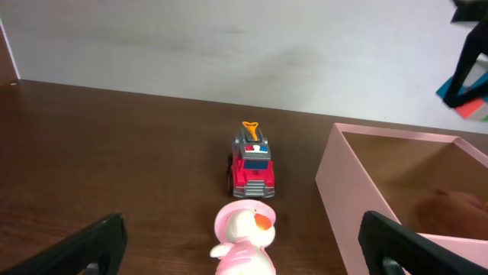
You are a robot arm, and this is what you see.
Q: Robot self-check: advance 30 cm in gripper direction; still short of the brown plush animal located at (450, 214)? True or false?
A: false
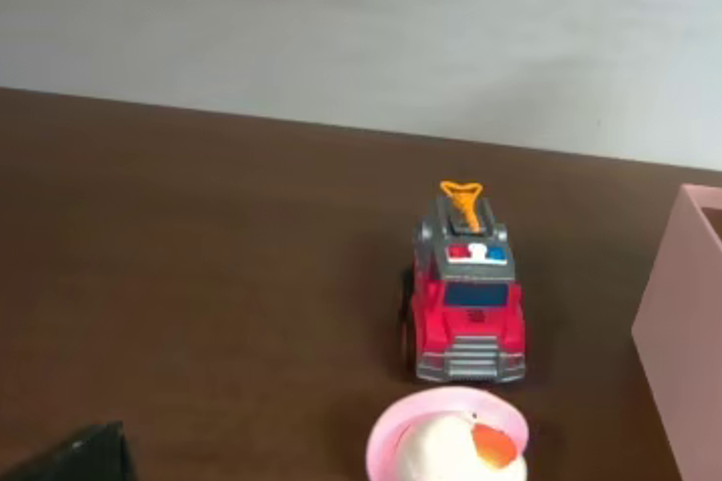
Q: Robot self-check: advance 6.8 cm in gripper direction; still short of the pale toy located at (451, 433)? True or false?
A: true
